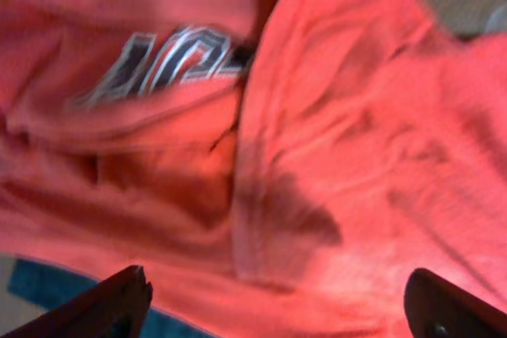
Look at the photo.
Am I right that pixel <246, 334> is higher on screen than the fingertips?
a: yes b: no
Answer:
b
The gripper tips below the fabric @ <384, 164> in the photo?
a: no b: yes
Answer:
b
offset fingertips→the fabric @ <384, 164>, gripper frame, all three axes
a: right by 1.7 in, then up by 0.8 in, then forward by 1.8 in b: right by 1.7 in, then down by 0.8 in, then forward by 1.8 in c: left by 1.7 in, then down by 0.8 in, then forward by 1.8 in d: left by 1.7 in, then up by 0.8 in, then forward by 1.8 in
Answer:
a
